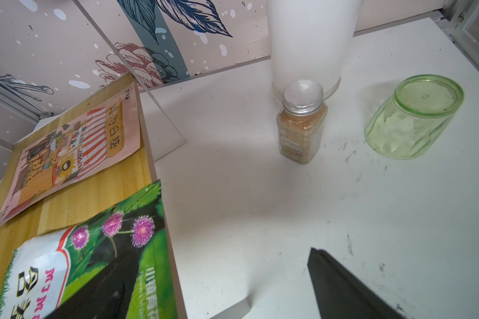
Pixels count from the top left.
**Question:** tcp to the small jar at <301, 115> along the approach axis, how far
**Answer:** 141 mm

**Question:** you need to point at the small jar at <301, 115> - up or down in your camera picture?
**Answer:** up

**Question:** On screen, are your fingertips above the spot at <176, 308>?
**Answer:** yes

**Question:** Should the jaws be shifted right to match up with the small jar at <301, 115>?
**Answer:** yes

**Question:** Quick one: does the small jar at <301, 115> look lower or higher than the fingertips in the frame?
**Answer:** higher

